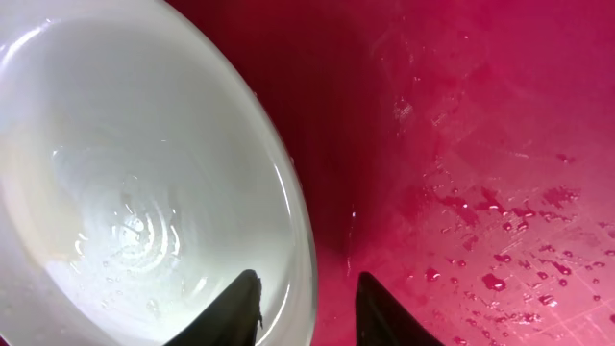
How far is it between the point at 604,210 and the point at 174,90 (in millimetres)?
136

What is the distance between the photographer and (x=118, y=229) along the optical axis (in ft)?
0.452

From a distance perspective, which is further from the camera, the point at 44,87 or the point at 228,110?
the point at 44,87

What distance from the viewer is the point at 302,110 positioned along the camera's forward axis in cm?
10.2

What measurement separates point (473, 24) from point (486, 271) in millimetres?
73

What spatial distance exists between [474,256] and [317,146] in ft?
0.197

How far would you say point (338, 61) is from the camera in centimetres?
9.4

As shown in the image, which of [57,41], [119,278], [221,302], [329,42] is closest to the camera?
[221,302]

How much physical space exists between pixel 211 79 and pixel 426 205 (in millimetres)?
81

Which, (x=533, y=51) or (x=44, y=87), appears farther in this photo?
(x=44, y=87)

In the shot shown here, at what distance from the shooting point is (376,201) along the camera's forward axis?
0.334ft

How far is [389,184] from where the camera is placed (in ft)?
0.325

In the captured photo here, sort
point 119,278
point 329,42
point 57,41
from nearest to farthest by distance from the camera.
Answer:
point 329,42, point 57,41, point 119,278

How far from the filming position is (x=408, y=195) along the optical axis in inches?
3.86

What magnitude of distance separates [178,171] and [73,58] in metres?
0.061

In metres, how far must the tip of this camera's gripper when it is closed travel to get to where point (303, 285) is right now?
0.022

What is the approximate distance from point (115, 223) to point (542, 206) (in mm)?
160

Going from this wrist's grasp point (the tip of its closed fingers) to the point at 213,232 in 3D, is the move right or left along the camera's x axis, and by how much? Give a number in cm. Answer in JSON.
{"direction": "left", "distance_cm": 3.5}

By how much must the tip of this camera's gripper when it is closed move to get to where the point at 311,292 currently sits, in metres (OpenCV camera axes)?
(0.003, 0.010, 0.021)

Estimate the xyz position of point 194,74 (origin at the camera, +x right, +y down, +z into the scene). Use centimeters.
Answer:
(-3.8, -3.3, 10.6)

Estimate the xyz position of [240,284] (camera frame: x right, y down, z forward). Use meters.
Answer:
(-0.017, 0.030, 0.081)

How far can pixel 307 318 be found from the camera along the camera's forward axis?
0.119 metres

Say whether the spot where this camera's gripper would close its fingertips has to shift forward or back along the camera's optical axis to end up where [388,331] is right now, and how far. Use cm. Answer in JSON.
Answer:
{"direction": "back", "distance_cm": 3.4}

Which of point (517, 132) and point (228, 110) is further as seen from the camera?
point (228, 110)

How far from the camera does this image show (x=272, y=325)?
0.404 feet

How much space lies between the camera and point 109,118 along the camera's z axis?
12.3 centimetres

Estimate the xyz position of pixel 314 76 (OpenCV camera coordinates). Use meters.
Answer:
(0.003, -0.030, 0.098)
